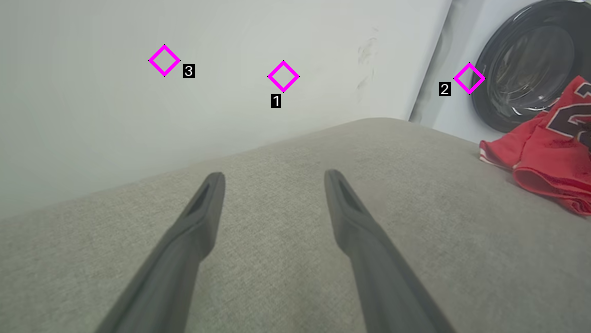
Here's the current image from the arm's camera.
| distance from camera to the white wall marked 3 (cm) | 34.3 |
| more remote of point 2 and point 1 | point 2 |
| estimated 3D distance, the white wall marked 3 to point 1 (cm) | 23.8 |
